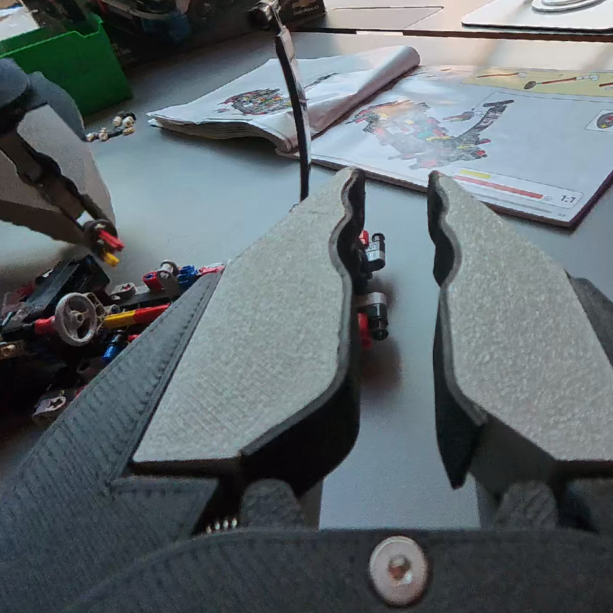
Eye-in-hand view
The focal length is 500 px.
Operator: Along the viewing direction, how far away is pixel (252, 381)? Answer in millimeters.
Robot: 79 mm
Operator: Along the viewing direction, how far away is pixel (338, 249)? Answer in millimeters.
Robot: 102 mm
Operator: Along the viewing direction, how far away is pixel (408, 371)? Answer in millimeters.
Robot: 221 mm
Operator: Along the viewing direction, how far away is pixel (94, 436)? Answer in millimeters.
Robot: 76 mm
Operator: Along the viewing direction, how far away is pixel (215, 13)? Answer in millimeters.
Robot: 828 mm
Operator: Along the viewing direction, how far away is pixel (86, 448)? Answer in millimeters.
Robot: 75 mm
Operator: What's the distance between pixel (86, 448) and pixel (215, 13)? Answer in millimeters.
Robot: 925 mm
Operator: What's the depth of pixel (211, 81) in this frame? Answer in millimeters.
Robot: 684 mm
